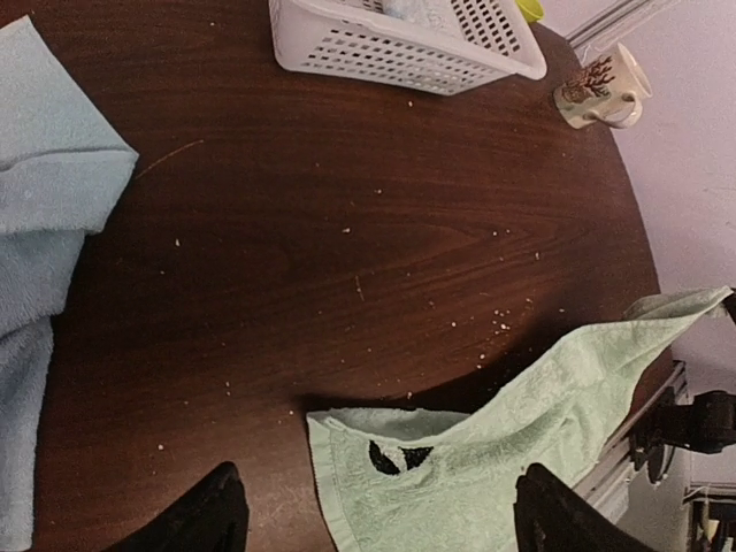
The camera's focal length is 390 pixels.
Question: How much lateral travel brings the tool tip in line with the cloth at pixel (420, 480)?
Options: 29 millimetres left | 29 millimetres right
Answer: 29 millimetres right

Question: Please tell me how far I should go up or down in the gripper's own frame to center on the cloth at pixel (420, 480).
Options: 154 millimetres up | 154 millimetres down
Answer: 154 millimetres down

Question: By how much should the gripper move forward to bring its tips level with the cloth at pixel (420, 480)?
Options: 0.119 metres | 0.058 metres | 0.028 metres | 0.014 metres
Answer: 0.119 metres

